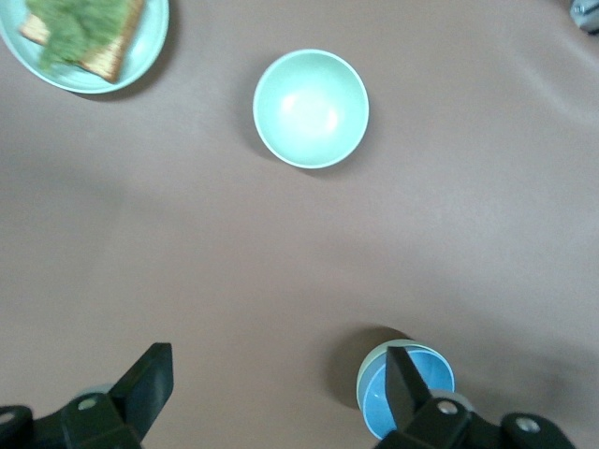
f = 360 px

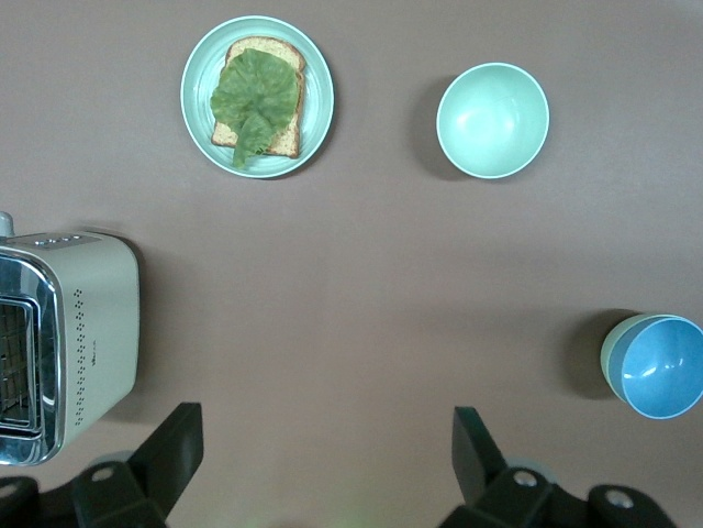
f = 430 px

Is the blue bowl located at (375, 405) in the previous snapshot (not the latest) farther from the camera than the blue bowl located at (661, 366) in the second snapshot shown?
No
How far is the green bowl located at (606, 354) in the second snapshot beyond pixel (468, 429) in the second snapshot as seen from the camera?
0.439 m
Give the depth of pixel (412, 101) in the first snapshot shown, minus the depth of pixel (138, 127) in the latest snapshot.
-0.099 m
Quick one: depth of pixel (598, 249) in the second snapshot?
0.587 m
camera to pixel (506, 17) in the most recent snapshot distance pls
0.539 m
